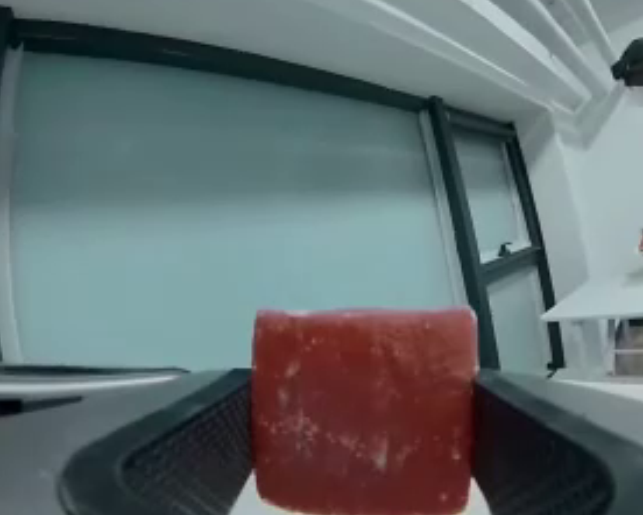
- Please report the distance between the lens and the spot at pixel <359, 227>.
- 126.8 centimeters
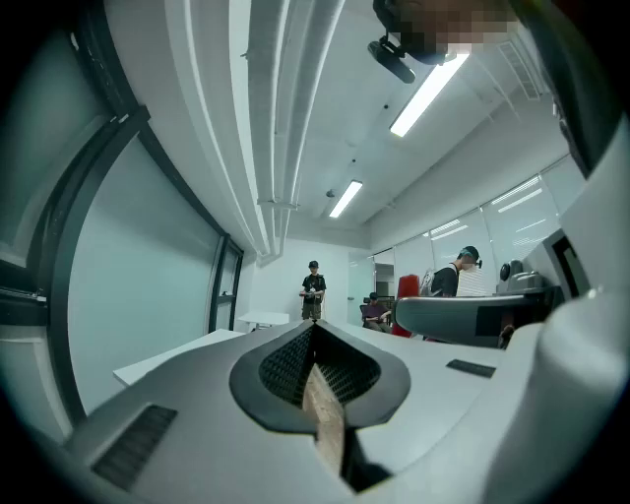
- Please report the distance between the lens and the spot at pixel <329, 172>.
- 273.4 centimeters
